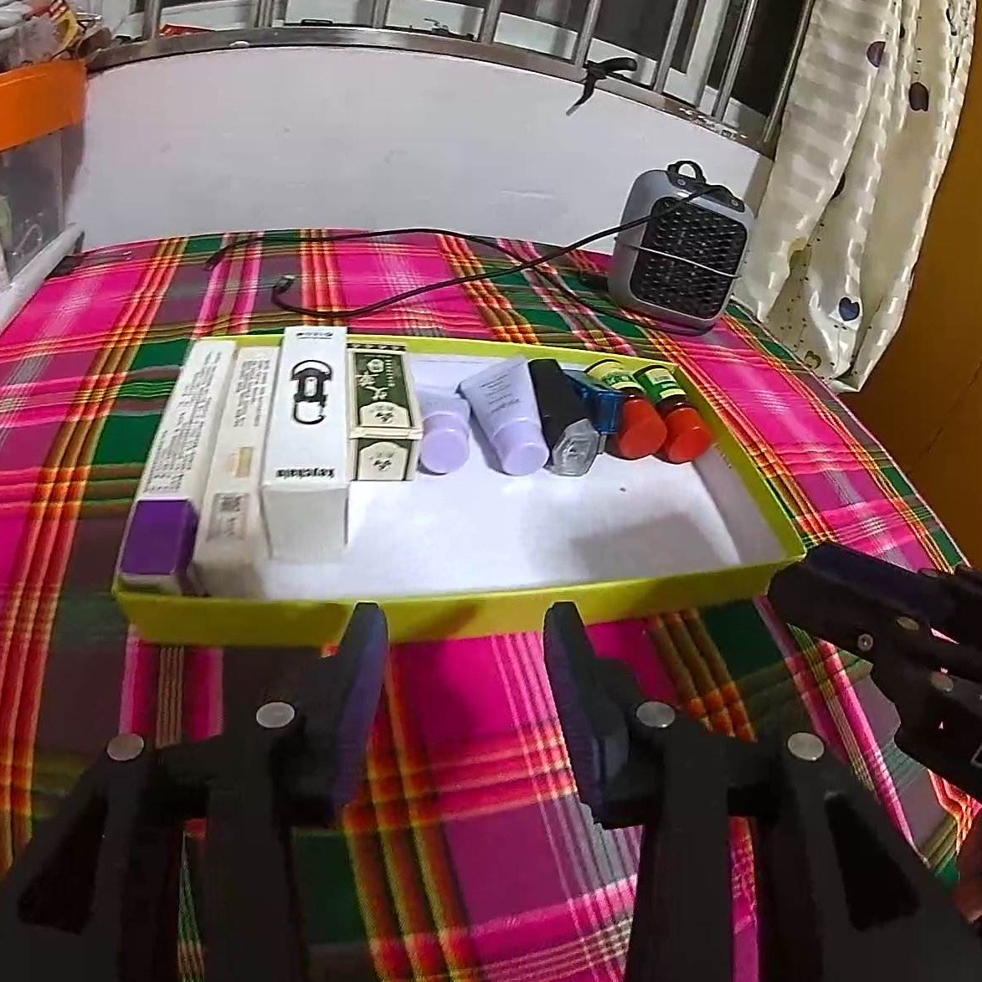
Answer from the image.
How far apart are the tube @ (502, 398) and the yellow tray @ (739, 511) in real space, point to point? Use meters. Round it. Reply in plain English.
The distance separating the tube @ (502, 398) and the yellow tray @ (739, 511) is roughly 0.14 metres.
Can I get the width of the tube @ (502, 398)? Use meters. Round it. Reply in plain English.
The physical width of the tube @ (502, 398) comes out to 0.03 metres.
